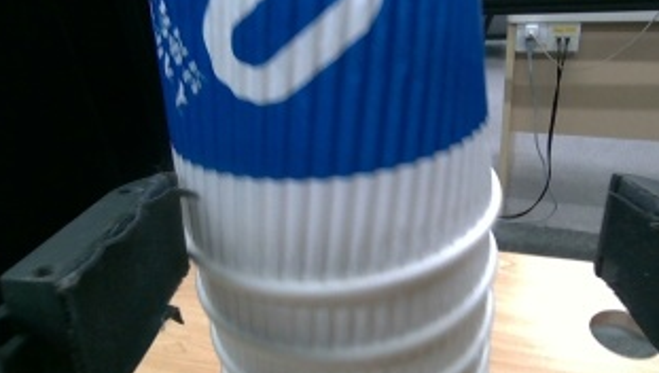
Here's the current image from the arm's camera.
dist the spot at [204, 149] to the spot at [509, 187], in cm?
176.0 cm
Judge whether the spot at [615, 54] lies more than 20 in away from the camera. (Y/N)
Y
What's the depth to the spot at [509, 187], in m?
1.707 m
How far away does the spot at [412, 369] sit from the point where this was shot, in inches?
4.2 in
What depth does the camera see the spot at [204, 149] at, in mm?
95 mm
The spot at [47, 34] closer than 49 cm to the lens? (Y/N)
N
